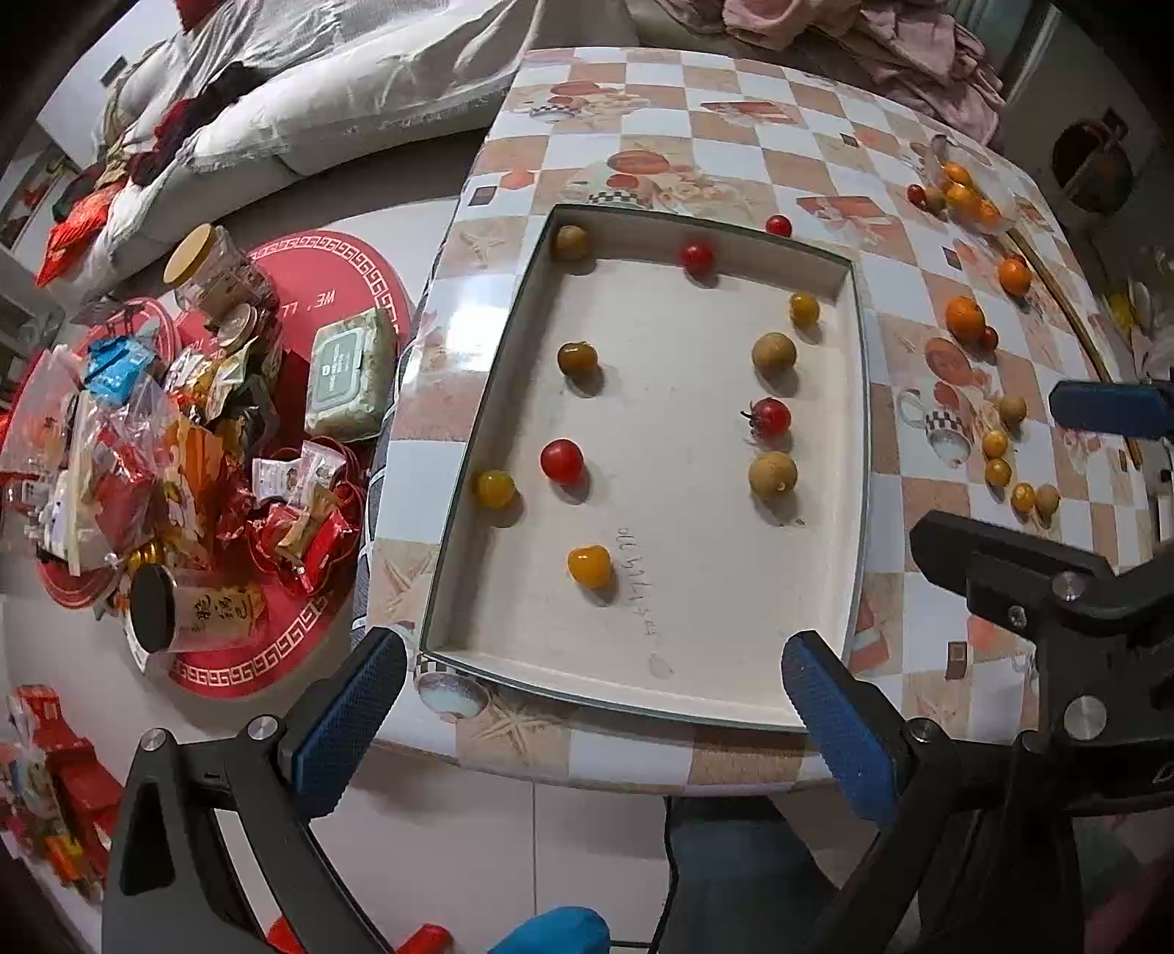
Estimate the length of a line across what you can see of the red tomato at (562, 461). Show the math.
True size ≈ 2.3 cm
Edge pixels: (562, 439), (562, 483)
Apparent size = 483 − 439 = 44 px
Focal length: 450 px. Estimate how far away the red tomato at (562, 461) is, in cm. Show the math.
Depth = focal length × true size / apparent size = 450 × 2.3 / 44 = 23.5 cm
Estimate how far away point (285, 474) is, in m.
0.416
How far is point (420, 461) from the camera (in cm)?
26.2
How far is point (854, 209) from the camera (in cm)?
28.6
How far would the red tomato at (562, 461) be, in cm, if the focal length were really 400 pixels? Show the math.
Depth = focal length × true size / apparent size = 400 × 2.3 / 44 = 20.9 cm
